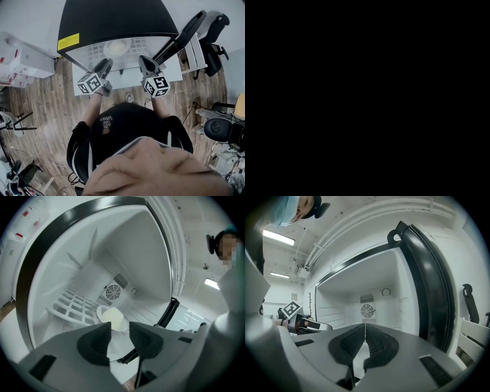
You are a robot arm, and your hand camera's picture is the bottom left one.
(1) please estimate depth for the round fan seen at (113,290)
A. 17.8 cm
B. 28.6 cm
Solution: B.
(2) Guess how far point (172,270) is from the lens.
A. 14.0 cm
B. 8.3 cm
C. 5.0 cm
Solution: A.
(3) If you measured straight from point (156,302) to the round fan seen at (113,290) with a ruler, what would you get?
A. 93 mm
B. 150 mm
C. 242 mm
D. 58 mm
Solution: C.
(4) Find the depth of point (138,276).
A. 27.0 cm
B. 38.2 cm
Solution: A.
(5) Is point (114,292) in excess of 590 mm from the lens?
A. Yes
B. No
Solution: B.
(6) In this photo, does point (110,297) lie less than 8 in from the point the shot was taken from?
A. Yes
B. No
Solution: B.
